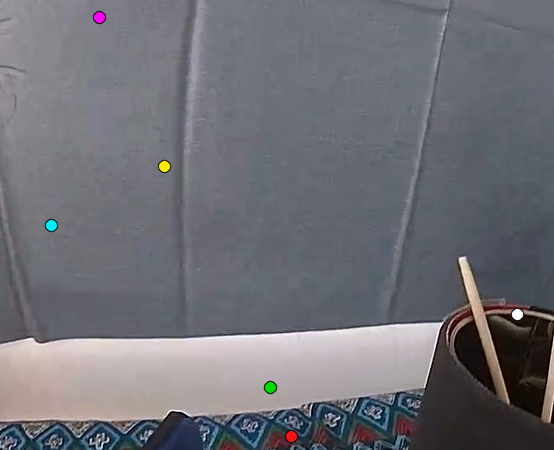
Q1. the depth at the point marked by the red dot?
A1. Approx. 346mm

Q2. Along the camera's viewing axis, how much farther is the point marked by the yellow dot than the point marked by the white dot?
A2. Approx. 173mm

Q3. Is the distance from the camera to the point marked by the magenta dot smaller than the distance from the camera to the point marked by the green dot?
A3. Yep

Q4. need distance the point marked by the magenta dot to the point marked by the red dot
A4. Approx. 339mm

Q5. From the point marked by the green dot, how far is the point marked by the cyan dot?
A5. Approx. 260mm

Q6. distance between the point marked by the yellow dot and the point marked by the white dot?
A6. Approx. 285mm

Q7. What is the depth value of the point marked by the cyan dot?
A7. Approx. 398mm

